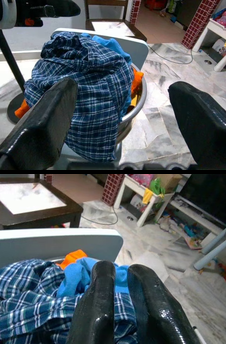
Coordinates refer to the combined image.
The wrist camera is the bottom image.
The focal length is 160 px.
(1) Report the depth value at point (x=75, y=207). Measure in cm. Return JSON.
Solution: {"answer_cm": 86.5}
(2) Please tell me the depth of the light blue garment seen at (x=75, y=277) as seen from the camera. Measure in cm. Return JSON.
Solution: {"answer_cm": 21.2}
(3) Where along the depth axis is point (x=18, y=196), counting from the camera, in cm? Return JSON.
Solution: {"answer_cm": 77.3}
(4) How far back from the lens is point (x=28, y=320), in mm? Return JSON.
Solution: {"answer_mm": 160}
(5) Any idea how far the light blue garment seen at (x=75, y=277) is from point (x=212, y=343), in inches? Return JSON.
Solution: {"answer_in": 50.2}
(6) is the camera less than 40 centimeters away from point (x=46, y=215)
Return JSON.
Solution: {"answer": false}
